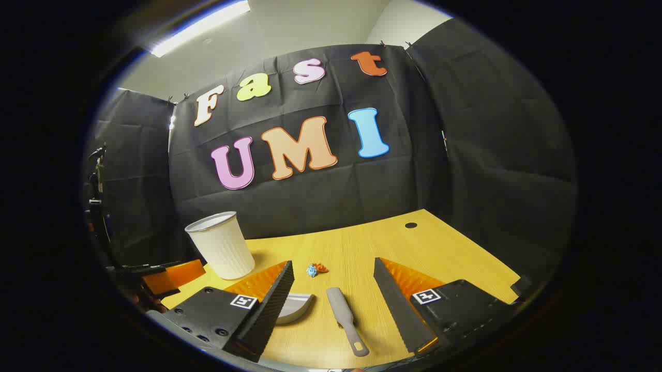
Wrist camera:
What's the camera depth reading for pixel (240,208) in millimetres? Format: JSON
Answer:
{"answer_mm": 896}
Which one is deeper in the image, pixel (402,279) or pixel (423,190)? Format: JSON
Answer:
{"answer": "pixel (423,190)"}
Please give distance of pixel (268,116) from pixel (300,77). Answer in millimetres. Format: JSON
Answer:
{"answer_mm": 359}
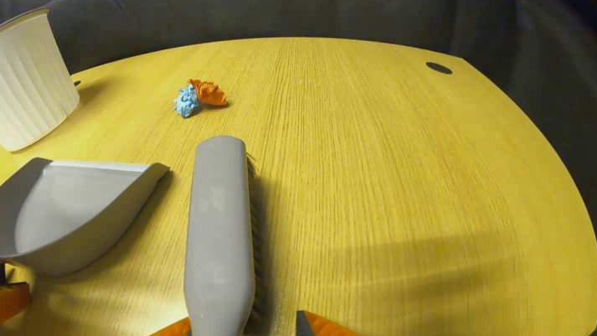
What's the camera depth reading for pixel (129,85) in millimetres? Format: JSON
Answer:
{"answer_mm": 410}
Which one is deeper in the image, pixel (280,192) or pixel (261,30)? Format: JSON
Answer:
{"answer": "pixel (261,30)"}
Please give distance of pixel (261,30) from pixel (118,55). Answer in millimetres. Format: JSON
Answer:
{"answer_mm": 423}
